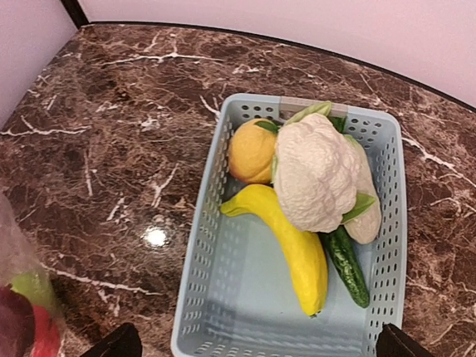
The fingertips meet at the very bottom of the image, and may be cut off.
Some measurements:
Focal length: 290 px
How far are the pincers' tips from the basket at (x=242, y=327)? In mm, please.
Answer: about 234 millimeters
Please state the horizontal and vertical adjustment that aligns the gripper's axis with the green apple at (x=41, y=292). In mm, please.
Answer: left by 287 millimeters / down by 147 millimeters
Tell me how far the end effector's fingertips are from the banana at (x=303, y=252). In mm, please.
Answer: about 183 millimeters
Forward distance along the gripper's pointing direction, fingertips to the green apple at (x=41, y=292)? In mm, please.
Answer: about 143 millimeters
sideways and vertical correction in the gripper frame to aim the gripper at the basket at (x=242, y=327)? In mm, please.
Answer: left by 19 millimeters / down by 178 millimeters
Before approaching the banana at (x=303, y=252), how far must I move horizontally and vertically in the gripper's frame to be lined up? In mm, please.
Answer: right by 43 millimeters / down by 76 millimeters
